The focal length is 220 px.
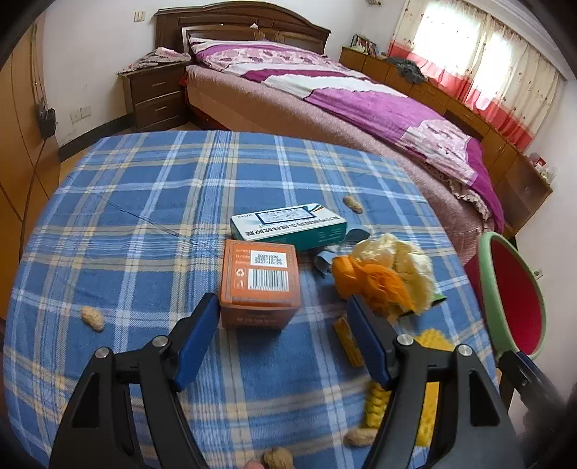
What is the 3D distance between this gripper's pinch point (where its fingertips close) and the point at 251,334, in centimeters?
4.5

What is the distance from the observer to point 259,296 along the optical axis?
0.383ft

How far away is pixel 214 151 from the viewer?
275 mm

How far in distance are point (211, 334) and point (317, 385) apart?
3.44 inches

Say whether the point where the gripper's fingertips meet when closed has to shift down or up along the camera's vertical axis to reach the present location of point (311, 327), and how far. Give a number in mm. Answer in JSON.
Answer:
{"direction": "down", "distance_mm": 33}

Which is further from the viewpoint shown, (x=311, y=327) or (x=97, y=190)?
(x=97, y=190)

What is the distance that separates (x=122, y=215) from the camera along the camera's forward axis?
183 millimetres

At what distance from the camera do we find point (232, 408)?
0.364ft

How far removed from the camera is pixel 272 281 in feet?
0.405

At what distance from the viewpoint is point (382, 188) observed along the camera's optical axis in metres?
0.302

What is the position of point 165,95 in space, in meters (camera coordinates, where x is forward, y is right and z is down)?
(1.115, -0.821, -0.975)

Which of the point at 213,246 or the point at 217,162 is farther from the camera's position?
the point at 217,162

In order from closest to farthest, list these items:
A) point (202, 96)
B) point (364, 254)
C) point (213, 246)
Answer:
point (364, 254) → point (213, 246) → point (202, 96)

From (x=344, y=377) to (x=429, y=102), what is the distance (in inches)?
123.77

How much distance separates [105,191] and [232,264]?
0.213m

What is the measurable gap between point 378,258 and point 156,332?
16.9 centimetres

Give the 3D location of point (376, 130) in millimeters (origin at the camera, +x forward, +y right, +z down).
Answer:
(672, 321, -385)

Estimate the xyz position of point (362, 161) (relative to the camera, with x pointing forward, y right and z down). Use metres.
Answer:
(0.341, 0.128, -0.129)

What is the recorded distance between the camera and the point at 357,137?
0.682 meters

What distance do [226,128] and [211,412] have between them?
4.230 feet

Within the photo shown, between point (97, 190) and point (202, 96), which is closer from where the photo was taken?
point (97, 190)

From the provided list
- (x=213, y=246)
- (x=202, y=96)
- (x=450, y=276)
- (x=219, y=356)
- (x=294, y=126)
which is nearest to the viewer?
(x=219, y=356)

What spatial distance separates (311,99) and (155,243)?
873 millimetres

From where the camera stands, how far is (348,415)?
0.118 metres

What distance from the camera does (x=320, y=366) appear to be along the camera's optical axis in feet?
0.462

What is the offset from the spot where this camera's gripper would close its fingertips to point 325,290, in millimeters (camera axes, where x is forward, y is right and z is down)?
(51, 34, 9)

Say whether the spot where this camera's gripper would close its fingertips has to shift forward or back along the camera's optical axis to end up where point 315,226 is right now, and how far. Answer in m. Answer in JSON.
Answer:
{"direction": "forward", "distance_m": 0.044}
